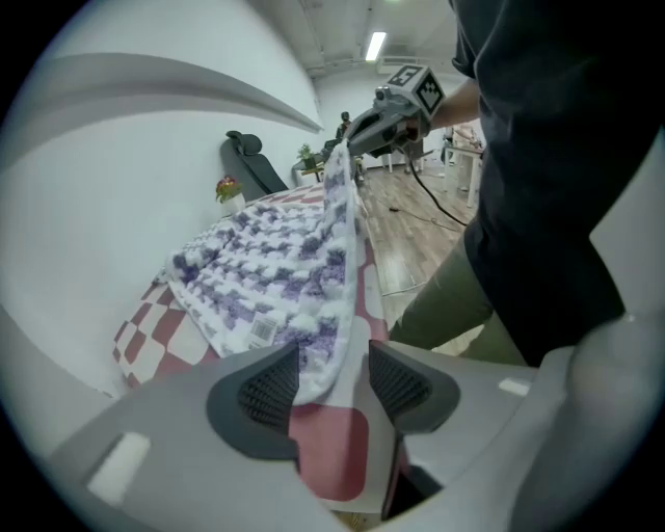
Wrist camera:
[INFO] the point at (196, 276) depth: 237 mm
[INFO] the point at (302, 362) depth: 124 mm
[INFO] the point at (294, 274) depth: 194 mm
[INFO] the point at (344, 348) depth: 113 mm
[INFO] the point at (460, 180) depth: 1980 mm
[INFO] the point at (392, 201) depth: 2214 mm
